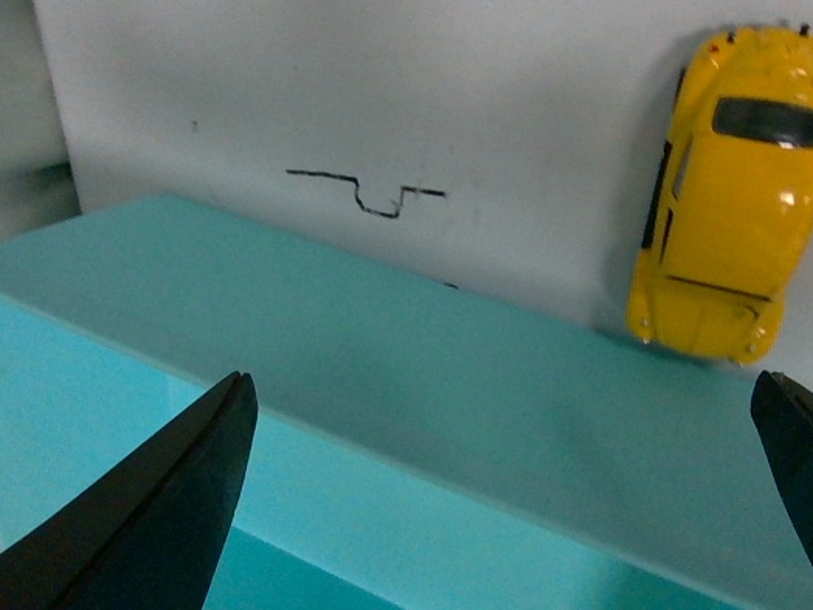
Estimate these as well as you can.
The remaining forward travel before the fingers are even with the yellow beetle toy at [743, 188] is 7.6 cm.
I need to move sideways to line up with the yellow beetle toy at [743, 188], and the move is 7.4 cm to the right.
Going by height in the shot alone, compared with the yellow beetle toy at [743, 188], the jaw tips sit lower.
